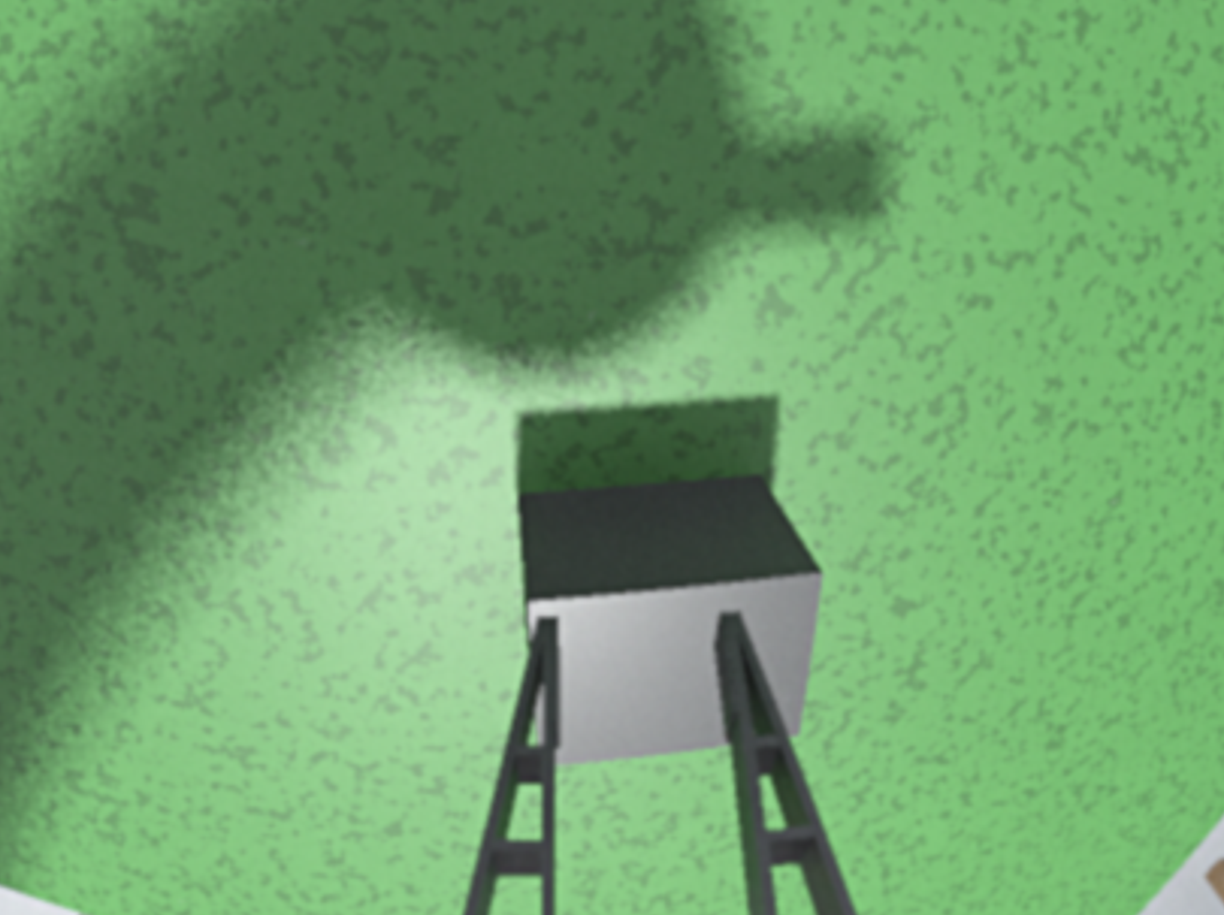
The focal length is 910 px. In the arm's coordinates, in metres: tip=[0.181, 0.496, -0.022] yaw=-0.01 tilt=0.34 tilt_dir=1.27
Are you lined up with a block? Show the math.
Block: at (663, 605)
Spot straight below the gripper: (582, 434)
Gap right in the image ≈ 0.011 m
Gap up in the image ≈ -0.018 m
Image right, in the arm's axes = (cos(yaw), sin(yaw)) = (cos(-0.01), sin(-0.01)) = (1.000, -0.010)
Image up, in the arm's axes = (-sin(yaw), cos(yaw)) = (0.010, 1.000)
Move = gap right × image right + gap up × image up = 0.011 × (1.000, -0.010) + (-0.018) × (0.010, 1.000) = (0.011, -0.018) m
New position = tip + move = (0.181, 0.496) + (0.011, -0.018) = (0.192, 0.478) m
Distance to move = √(0.011² + (-0.018)²) = 0.021 m
Lined up (within 0.02 m)? 0.021 ≥ 0.02, so no
